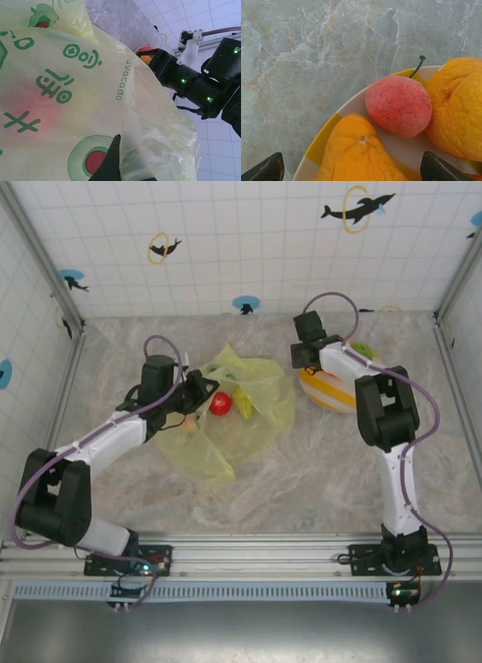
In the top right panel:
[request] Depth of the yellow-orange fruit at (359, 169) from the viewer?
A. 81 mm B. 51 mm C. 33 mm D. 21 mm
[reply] A
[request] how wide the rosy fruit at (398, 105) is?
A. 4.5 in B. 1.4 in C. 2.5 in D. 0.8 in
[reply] B
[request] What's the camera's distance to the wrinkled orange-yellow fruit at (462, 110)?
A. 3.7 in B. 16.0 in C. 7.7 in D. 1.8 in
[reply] A
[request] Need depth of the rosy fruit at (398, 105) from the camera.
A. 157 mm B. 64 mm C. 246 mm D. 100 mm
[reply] D
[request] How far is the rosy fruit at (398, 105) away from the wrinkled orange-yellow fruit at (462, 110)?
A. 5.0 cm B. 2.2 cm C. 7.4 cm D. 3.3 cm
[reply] D
